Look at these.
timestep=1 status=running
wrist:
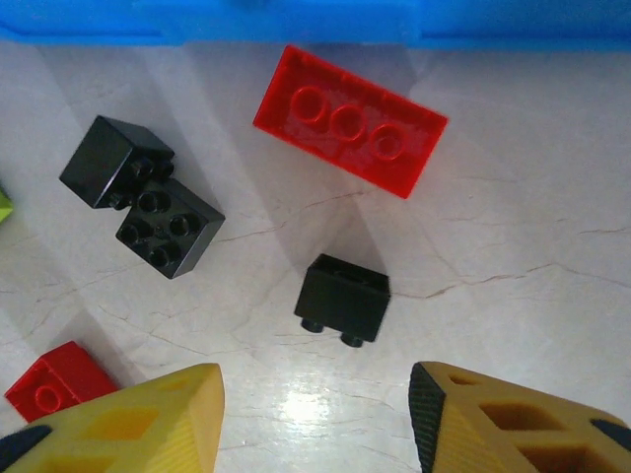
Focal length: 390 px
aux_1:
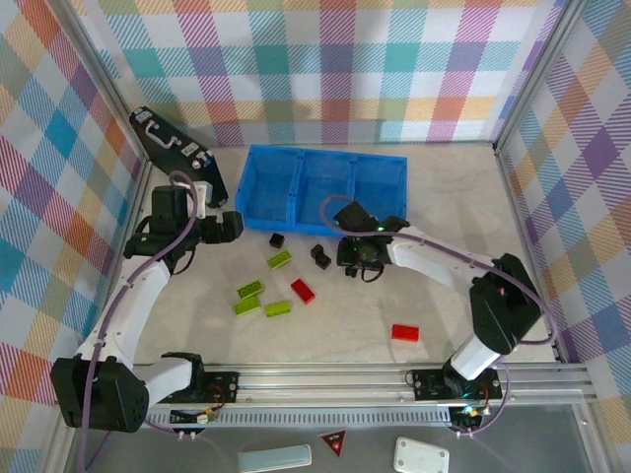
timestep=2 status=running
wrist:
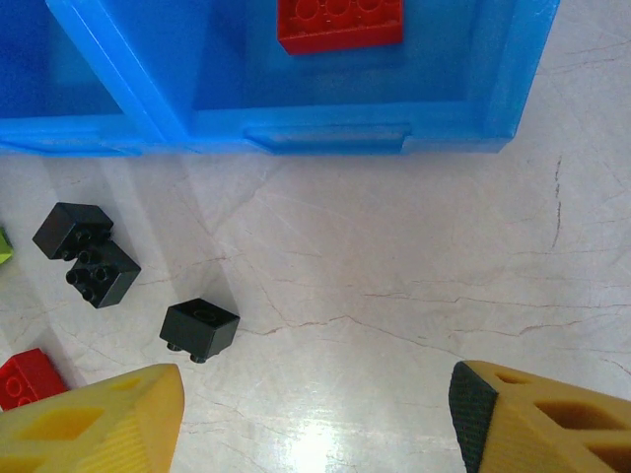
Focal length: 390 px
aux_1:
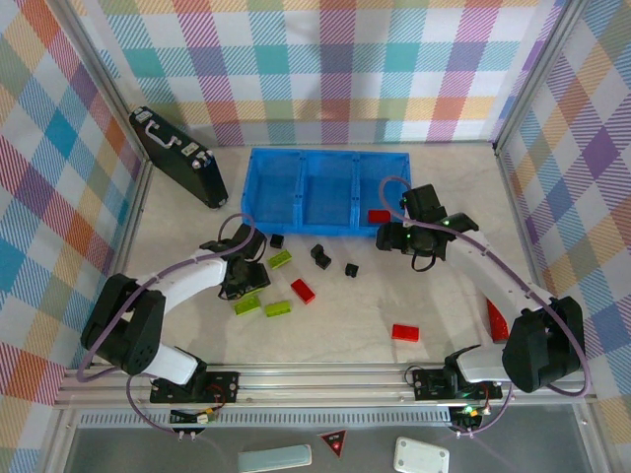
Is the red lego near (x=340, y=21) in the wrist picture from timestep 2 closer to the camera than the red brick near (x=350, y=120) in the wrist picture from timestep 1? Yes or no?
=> No.
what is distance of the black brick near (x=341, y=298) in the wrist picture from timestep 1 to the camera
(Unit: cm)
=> 13.9
